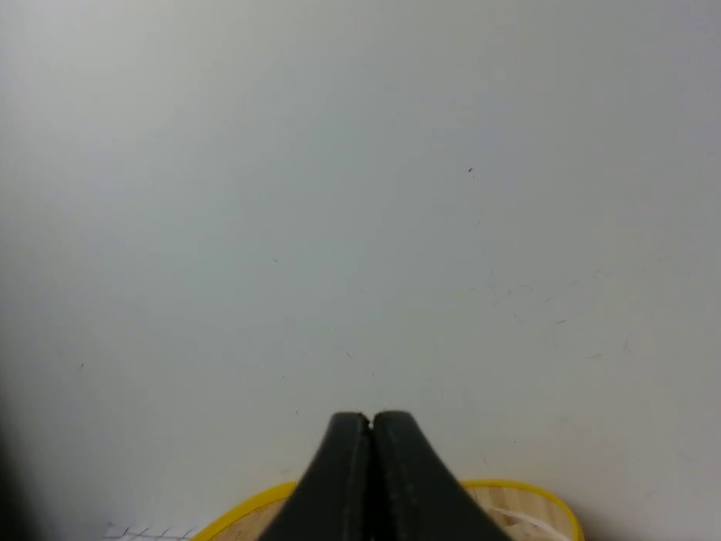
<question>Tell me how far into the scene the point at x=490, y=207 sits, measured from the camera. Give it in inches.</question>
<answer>24.7 in.</answer>
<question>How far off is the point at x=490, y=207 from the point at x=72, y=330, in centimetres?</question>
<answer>58.4 cm.</answer>
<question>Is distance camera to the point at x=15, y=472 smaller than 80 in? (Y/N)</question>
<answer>Y.</answer>
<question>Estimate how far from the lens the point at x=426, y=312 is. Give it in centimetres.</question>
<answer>68.6 cm.</answer>
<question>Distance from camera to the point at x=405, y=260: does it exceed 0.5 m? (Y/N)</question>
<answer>Y.</answer>
